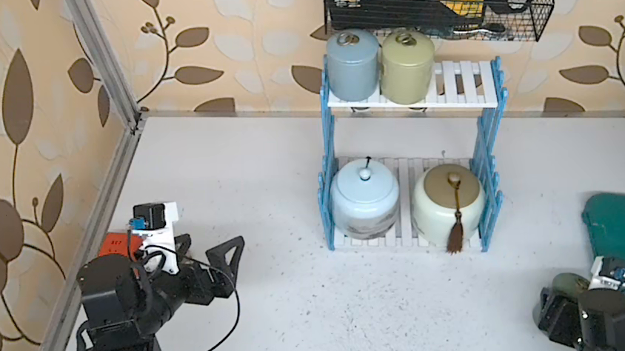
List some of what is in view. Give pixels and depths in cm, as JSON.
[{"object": "cream jar with tassel", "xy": [447, 197], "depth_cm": 93.7}, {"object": "blue cylindrical tea canister", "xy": [353, 55], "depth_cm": 81.2}, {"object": "black yellow tool box", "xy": [429, 2], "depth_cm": 84.0}]
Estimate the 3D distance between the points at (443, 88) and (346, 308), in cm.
53.7
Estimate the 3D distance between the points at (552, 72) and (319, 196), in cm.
61.7
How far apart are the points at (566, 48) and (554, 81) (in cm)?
8.4
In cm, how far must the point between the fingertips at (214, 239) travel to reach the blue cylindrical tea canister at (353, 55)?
33.9
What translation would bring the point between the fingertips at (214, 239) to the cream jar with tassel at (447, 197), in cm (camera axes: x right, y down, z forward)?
36.3, -5.4, 14.5
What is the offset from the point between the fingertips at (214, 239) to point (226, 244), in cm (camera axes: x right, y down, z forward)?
3.3, -0.1, -6.4
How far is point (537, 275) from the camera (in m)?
0.973
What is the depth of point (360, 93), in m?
0.875
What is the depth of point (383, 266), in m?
0.995
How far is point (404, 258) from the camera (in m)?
1.000
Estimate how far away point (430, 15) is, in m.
0.867
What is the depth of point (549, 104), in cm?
125.1
